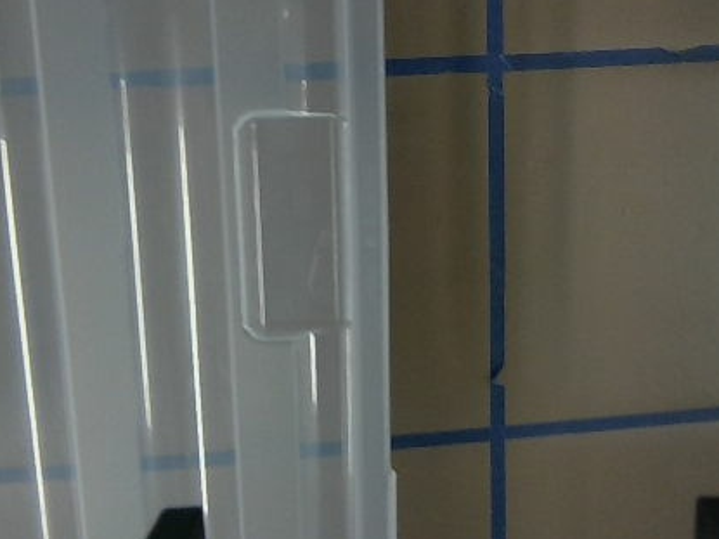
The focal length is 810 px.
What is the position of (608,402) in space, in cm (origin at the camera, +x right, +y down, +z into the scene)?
(16.6, 8.9, 53.6)

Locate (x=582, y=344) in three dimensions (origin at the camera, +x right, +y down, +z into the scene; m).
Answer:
(0.146, 0.049, 0.524)

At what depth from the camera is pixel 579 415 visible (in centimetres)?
53.7

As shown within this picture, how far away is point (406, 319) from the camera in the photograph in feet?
1.687

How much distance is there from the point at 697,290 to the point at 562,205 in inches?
4.30

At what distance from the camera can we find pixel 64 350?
1.554 feet

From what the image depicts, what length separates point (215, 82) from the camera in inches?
17.06

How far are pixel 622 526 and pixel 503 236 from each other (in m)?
0.226

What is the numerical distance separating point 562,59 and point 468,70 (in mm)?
57

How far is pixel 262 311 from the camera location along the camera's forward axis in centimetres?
45.9

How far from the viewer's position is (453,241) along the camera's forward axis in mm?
501

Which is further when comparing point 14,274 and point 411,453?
point 411,453

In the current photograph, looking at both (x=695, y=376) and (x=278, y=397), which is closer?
(x=278, y=397)

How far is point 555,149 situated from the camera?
48.9 cm

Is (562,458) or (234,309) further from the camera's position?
(562,458)

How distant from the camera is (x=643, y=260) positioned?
511 mm

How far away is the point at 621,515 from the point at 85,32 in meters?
0.460

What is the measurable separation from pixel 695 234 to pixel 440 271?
0.543 feet

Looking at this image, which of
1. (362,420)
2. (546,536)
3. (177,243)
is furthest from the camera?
(546,536)

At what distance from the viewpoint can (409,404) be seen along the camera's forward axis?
529mm

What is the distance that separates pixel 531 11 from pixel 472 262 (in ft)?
0.512

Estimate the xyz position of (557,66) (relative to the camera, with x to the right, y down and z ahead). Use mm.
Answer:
(119, -122, 477)

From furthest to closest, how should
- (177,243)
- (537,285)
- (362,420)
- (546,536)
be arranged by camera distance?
(546,536), (537,285), (177,243), (362,420)
